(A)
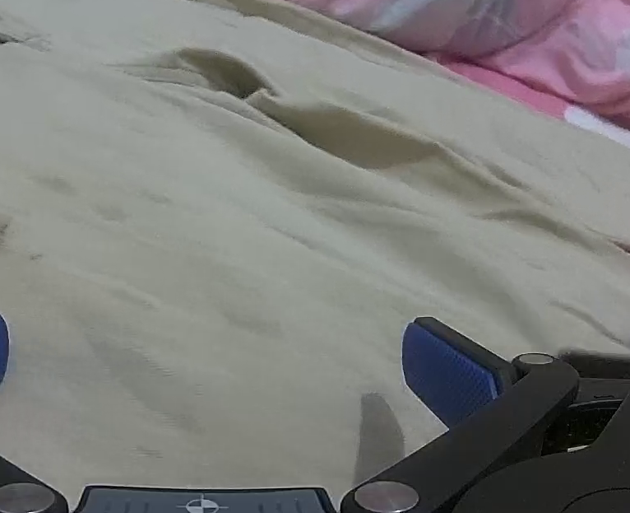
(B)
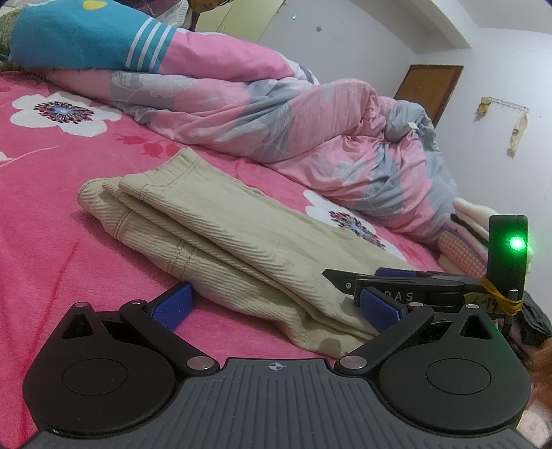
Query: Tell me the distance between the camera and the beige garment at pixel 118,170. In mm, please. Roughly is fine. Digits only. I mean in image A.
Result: 212
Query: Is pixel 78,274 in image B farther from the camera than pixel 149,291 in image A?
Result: No.
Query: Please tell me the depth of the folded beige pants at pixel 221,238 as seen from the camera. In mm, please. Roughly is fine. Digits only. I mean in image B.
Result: 143
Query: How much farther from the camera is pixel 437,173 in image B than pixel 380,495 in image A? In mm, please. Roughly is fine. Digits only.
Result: 675
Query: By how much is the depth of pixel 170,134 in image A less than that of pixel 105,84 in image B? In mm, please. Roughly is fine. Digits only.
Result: 119
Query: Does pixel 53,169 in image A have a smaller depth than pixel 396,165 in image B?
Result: Yes.
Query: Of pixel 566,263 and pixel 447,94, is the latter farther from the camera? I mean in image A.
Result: Yes.
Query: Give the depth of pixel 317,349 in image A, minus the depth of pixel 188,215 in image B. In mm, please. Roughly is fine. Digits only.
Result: 36
